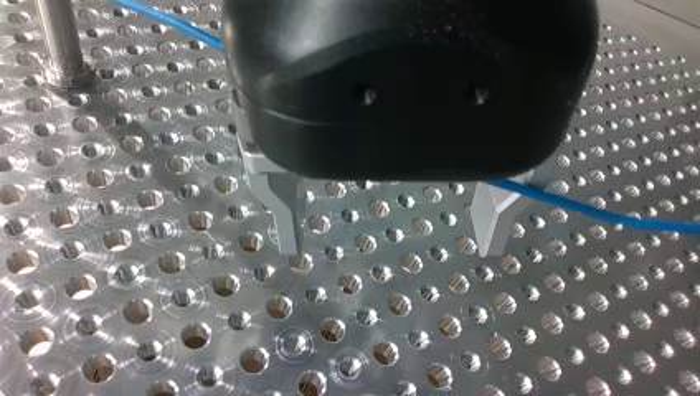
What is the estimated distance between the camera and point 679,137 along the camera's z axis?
30.6 cm

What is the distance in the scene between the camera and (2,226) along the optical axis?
16.6 cm

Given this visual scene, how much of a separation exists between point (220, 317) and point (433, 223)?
0.10 meters

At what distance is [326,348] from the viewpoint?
0.17m

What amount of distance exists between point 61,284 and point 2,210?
36mm

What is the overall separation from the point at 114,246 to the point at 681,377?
22.2 centimetres

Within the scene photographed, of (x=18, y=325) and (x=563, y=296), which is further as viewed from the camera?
(x=563, y=296)

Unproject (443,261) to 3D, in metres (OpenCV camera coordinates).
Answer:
(0.036, 0.020, 0.205)

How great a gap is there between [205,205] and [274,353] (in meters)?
0.06

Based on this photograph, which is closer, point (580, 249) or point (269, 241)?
point (269, 241)

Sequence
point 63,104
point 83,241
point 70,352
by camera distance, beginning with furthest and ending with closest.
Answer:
point 63,104, point 83,241, point 70,352

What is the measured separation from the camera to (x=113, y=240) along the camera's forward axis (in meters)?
0.18

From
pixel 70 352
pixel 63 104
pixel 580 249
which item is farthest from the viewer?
pixel 580 249

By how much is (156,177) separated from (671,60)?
14.46 inches

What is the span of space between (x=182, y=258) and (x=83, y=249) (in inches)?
1.24

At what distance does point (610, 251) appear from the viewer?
0.23 meters

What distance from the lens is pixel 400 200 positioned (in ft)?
0.72

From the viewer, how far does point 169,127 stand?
0.21m

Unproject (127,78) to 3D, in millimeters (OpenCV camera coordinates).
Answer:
(-99, -59, 219)

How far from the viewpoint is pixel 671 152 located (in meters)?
0.30

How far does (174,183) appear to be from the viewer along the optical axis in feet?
0.63

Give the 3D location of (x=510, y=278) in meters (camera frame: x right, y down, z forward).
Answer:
(0.064, 0.027, 0.208)

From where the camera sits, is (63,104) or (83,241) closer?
(83,241)
